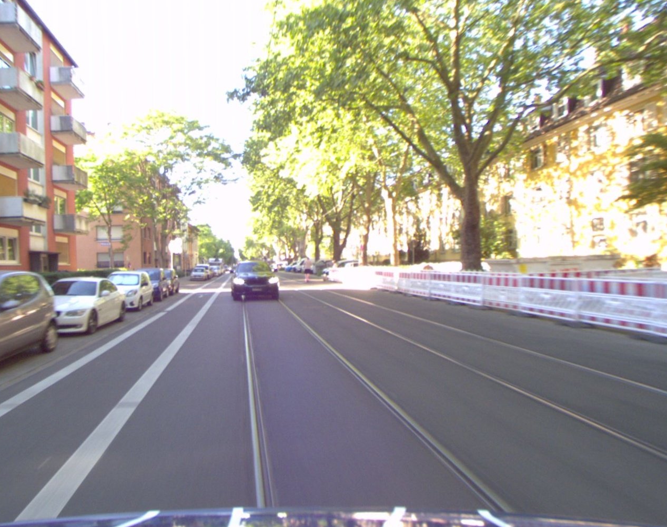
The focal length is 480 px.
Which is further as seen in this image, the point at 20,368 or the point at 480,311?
the point at 480,311

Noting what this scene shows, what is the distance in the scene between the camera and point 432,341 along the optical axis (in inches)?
400

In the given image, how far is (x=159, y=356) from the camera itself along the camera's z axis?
28.2 feet

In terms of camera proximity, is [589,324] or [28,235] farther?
[28,235]

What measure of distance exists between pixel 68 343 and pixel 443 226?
50.9 metres

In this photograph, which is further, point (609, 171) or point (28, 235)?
point (609, 171)

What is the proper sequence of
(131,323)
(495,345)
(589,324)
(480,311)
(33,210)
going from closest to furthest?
(495,345) < (589,324) < (131,323) < (480,311) < (33,210)

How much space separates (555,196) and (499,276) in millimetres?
22861

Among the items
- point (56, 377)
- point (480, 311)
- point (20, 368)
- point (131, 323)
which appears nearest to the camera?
point (56, 377)

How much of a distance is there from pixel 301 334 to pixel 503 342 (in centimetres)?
408

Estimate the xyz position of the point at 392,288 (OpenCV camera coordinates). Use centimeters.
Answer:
(251, 124, 2439)

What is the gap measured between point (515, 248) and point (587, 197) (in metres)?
9.62

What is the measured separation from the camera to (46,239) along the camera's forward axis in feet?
76.2

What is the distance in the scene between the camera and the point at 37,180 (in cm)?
2304

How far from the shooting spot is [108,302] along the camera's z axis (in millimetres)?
12030

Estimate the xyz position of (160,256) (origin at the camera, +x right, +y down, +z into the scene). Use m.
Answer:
(-22.05, -0.86, 56.94)

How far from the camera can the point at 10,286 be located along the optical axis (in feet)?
23.9

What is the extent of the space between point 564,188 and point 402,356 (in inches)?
1267

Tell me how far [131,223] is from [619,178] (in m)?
39.1

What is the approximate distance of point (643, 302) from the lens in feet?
33.4

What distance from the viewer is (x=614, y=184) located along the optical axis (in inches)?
1276

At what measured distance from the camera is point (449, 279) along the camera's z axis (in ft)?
60.1

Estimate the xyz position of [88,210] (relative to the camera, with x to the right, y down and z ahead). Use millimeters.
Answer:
(-23309, -5032, 41556)
